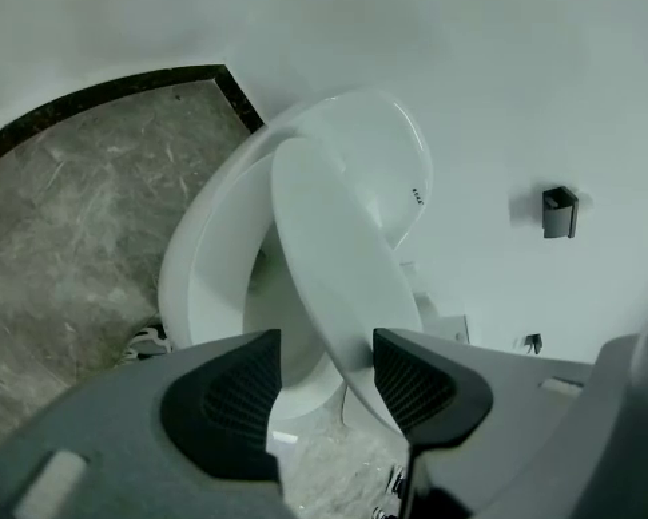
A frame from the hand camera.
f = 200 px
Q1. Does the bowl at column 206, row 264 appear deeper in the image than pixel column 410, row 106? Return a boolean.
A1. false

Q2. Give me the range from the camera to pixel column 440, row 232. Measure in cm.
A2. 80.3

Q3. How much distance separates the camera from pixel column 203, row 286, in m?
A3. 0.195

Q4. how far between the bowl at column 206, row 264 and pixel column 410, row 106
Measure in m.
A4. 0.731

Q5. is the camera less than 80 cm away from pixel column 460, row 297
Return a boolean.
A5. false

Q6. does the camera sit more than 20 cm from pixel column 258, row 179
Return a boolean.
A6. true

